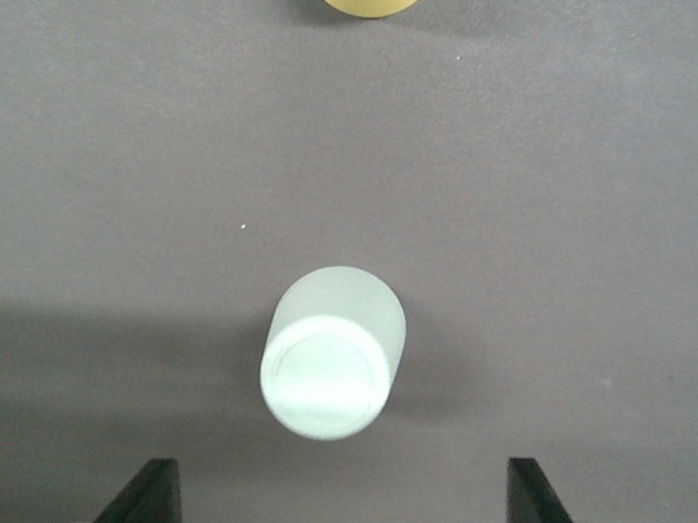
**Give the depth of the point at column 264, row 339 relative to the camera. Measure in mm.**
323 millimetres or so.

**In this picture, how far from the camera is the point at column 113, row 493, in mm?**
Roughly 340 millimetres.

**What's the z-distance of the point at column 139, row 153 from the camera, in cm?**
Maybe 31.4 centimetres.

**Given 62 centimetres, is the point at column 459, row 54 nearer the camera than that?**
yes

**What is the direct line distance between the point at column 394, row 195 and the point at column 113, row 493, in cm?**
Just about 24.9 centimetres.

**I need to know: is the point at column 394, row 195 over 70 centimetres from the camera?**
no

